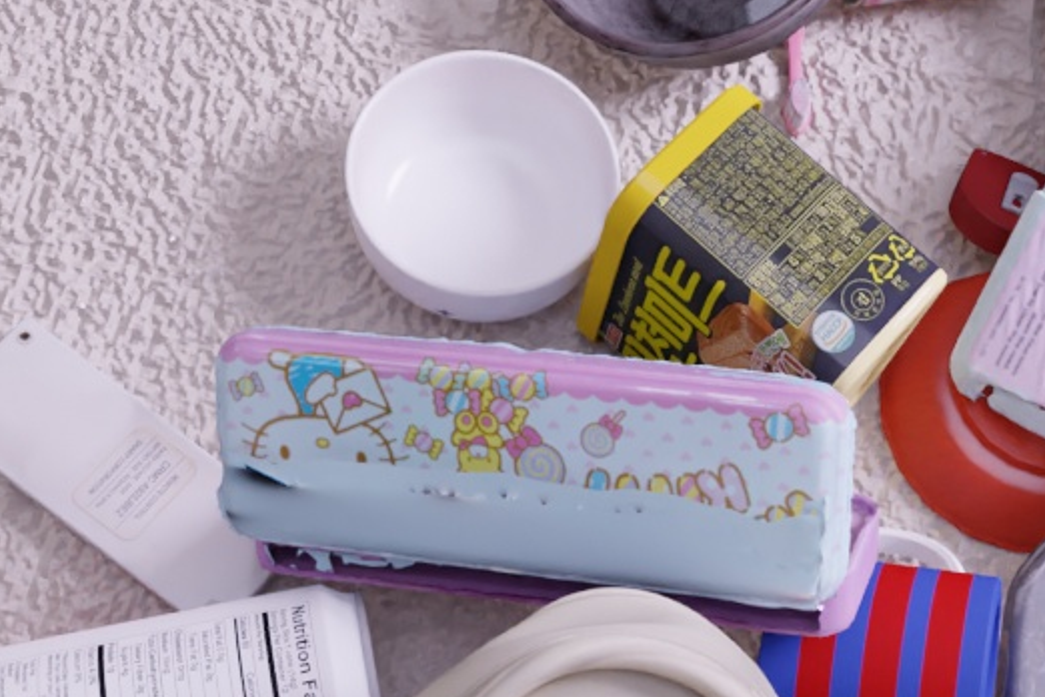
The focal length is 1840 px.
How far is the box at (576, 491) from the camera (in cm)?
61.2
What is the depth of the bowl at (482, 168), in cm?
71.4
